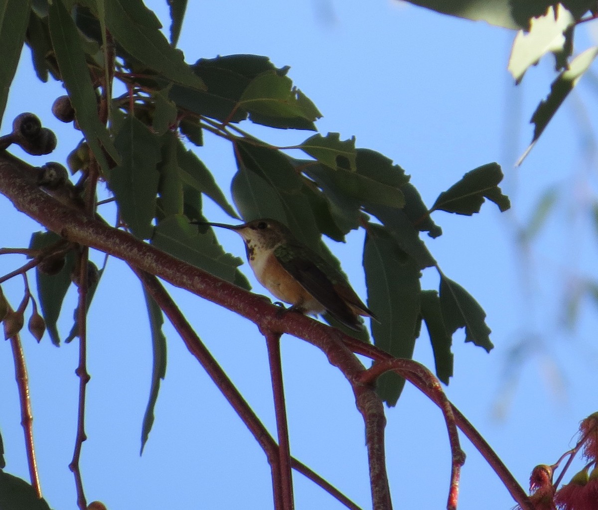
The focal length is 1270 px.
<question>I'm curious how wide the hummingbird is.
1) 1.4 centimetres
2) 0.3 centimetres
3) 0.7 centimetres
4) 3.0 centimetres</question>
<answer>4</answer>
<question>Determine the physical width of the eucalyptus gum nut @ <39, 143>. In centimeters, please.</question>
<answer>1.2 centimetres</answer>
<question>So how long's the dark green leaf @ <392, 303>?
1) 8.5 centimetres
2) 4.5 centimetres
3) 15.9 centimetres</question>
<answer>1</answer>
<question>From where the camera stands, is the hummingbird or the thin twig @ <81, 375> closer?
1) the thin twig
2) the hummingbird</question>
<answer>1</answer>
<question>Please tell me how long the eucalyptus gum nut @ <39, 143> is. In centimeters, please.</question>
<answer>1.6 centimetres</answer>
